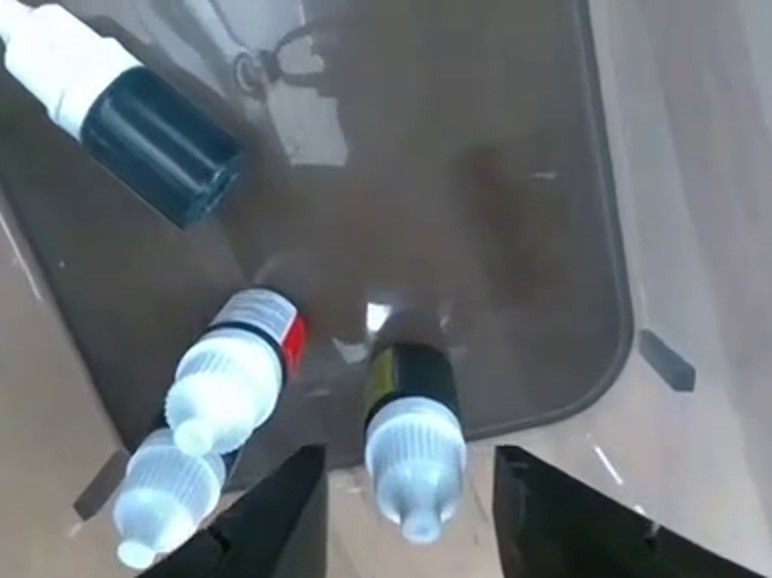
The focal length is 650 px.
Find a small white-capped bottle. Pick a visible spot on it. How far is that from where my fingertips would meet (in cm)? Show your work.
Where the fingertips would meet: pixel (417, 470), depth ≈ 10.9 cm
Small white-capped bottle: pixel (239, 361), depth ≈ 10.7 cm
Forward = object depth - fingertip depth = 10.7 - 10.9 = -0.2 cm
Right of the fingertips ≈ -3.0 cm
Down from the fingertips ≈ -1.8 cm
Straight-line distance = √(forward² + right² + down²) = √((-0.2)² + (-3.0)² + (-1.8)²) = 3.5 cm
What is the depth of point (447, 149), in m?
0.124
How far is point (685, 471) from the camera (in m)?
0.148
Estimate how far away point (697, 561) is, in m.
0.066
